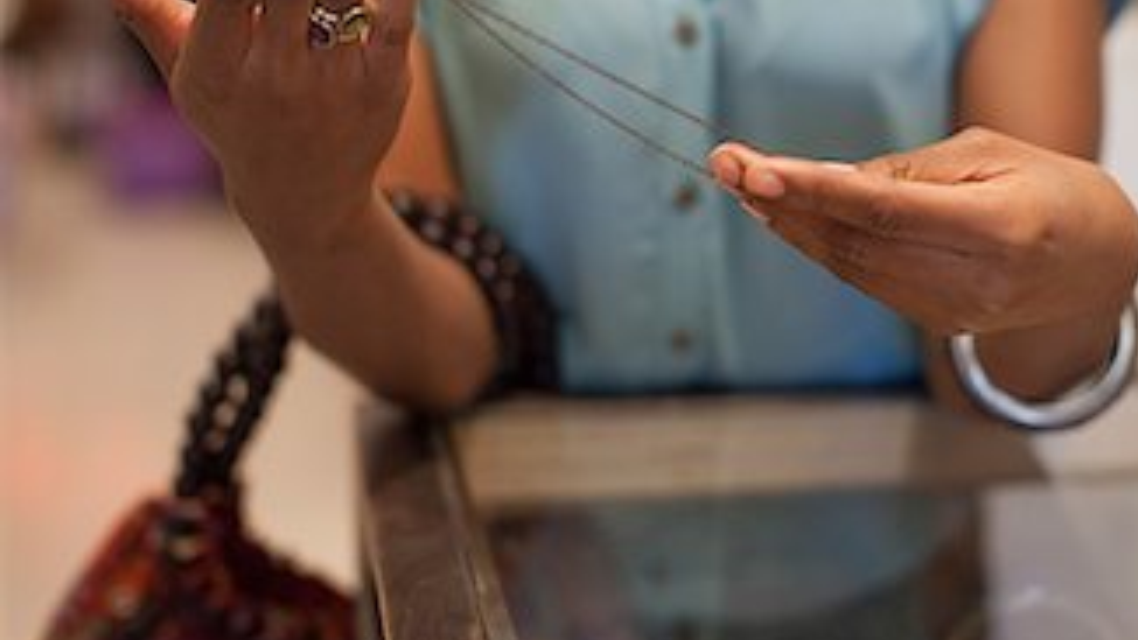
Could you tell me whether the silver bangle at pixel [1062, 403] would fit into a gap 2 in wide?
No.
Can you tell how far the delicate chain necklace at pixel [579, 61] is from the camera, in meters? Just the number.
1.433
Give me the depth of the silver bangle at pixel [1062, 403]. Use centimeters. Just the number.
143.7
